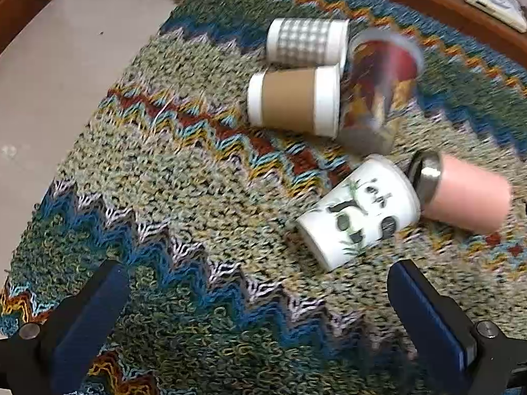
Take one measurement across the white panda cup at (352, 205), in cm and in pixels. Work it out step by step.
Real span ≈ 5.6 cm
Endpoints: (339, 183), (376, 243)
Apparent span = √((376 − 339)² + (243 − 183)²) = 70 px
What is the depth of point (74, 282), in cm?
26.4
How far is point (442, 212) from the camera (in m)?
0.25
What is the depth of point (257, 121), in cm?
29.9
